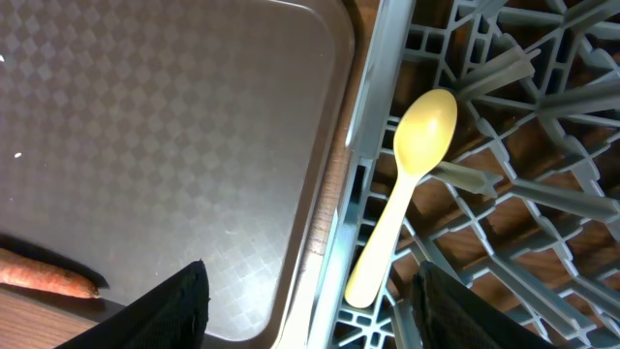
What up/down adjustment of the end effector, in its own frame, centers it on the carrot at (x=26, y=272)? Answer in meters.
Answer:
Down: 0.113 meters.
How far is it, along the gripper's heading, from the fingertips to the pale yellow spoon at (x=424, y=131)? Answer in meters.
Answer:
About 0.105 meters.
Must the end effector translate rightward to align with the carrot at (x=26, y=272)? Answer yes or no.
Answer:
no
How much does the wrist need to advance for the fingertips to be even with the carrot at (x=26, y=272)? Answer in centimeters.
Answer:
Approx. 12.9 centimeters.
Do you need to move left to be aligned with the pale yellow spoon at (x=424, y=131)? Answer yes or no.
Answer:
no
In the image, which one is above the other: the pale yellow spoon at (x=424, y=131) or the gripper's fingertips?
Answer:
The pale yellow spoon at (x=424, y=131).
